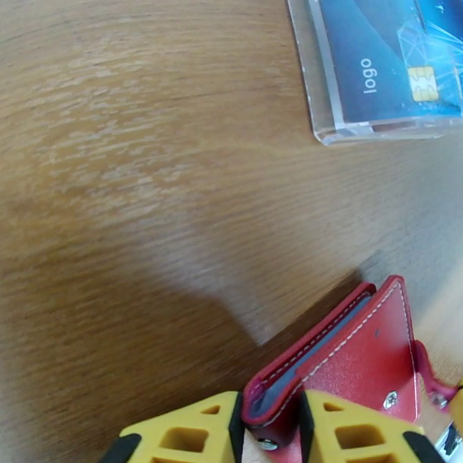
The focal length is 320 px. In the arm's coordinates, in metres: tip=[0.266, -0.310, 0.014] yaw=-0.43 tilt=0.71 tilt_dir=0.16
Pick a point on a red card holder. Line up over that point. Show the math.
Red card holder: pixel (356, 356)
Spot straight below the gripper: (283, 397)
Offset right in the picture ≈ 0.027 m
Offset up in the picture ≈ 0.008 m
Picture right, in the arm's axes = (cos(yaw), sin(yaw)) = (cos(-0.43), sin(-0.43)) = (0.909, -0.417)
Picture up, in the arm's axes = (-sin(yaw), cos(yaw)) = (0.417, 0.909)
Move = offset right × picture right + offset up × picture up = 0.027 × (0.909, -0.417) + 0.008 × (0.417, 0.909) = (0.028, -0.004) m
Goal = tip + move = (0.266, -0.310) + (0.028, -0.004) = (0.294, -0.314) m
Length of the move = √(0.028² + (-0.004)²) = 0.028 m
Already lined up (within 0.02 m)? 0.028 ≥ 0.02, so no
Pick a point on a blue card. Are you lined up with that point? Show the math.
Blue card: pixel (407, 59)
Spot straight below the gripper: (283, 397)
Offset right in the picture ≈ 0.027 m
Offset up in the picture ≈ 0.102 m
Picture right, in the arm's axes = (cos(yaw), sin(yaw)) = (cos(-0.43), sin(-0.43)) = (0.909, -0.417)
Picture up, in the arm's axes = (-sin(yaw), cos(yaw)) = (0.417, 0.909)
Move = offset right × picture right + offset up × picture up = 0.027 × (0.909, -0.417) + 0.102 × (0.417, 0.909) = (0.067, 0.081) m
Goal = tip + move = (0.266, -0.310) + (0.067, 0.081) = (0.333, -0.229) m
Length of the move = √(0.067² + 0.081²) = 0.105 m
Lined up (within 0.02 m)? 0.105 ≥ 0.02, so no
